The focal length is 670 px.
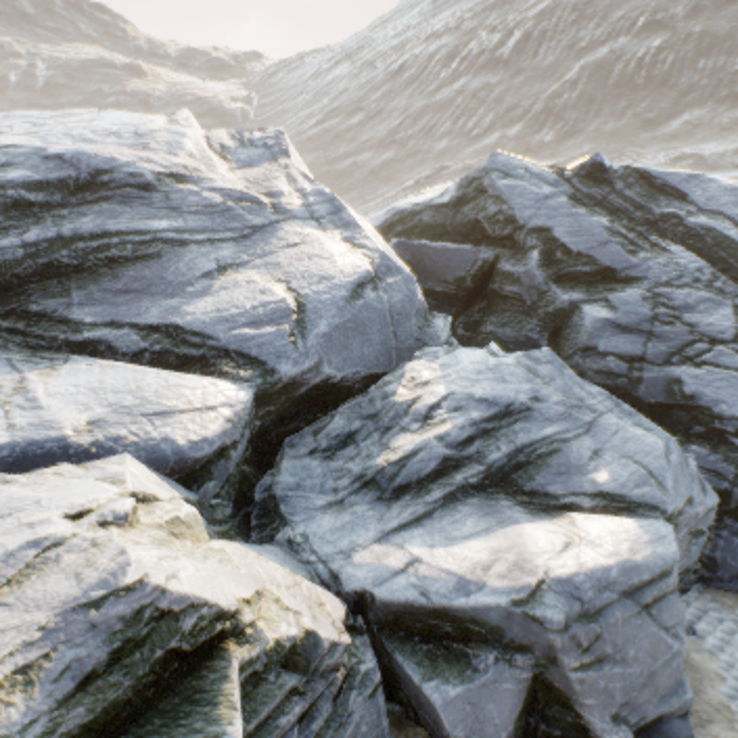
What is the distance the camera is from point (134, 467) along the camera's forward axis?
308 inches

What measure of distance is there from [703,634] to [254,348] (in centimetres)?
862

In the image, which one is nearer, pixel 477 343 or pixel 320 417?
pixel 320 417

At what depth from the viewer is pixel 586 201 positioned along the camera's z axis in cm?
1833

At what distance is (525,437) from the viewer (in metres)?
11.3

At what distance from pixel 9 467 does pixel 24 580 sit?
271 cm

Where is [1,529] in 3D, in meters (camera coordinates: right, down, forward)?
(-3.48, 1.50, 6.12)

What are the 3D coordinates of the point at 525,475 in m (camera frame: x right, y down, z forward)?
(2.40, 1.63, 11.01)

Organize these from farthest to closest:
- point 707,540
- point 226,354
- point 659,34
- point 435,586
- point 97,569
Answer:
point 659,34, point 707,540, point 226,354, point 435,586, point 97,569

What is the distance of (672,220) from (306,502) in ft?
41.4

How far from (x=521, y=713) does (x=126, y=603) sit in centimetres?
549

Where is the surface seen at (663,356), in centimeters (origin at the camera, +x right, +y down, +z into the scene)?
(599, -33, 1450)

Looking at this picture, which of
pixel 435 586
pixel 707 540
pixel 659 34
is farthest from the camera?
pixel 659 34

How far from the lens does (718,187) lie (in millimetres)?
18228

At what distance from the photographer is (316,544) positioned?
9806 mm

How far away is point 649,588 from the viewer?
30.3 feet

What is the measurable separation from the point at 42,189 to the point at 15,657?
10.7m

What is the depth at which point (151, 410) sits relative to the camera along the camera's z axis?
29.6 ft

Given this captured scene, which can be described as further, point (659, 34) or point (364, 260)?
point (659, 34)

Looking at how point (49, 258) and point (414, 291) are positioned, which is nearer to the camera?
point (49, 258)

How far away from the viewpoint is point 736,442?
44.2ft

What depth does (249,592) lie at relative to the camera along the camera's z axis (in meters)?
6.97

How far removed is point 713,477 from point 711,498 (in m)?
1.47
